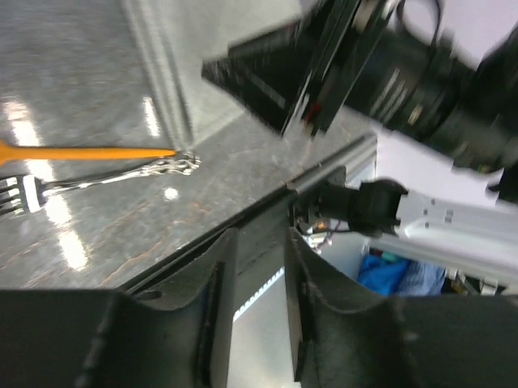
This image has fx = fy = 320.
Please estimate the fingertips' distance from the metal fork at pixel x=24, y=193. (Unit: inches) 6.8 inches
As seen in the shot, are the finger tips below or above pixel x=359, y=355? above
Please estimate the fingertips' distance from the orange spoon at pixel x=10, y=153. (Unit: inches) 6.8 inches
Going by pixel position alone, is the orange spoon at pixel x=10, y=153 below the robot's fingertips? no
